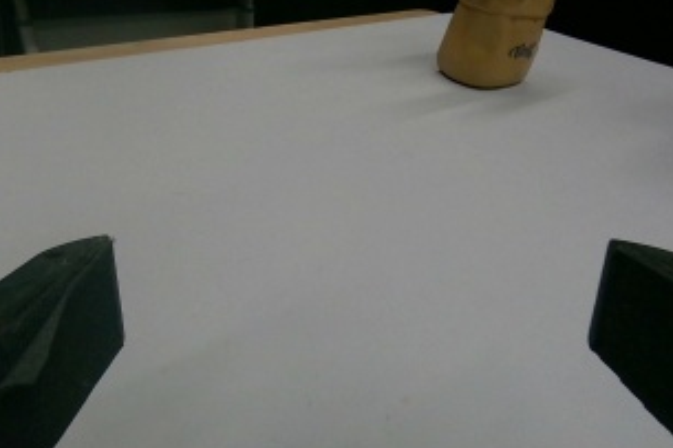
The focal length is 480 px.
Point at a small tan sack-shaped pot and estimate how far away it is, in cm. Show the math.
Position in the image: (495, 40)
Edges: (456, 14), (536, 44)
Size in the image = √((536 - 456)² + (44 - 14)²) = 85 px
Actual size ≈ 7.1 cm
Distance = focal length · actual size / size in the image = 480 · 7.1 / 85 = 40.1 cm
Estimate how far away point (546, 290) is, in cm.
21.4
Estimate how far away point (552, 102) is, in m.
0.402
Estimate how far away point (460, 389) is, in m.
0.167
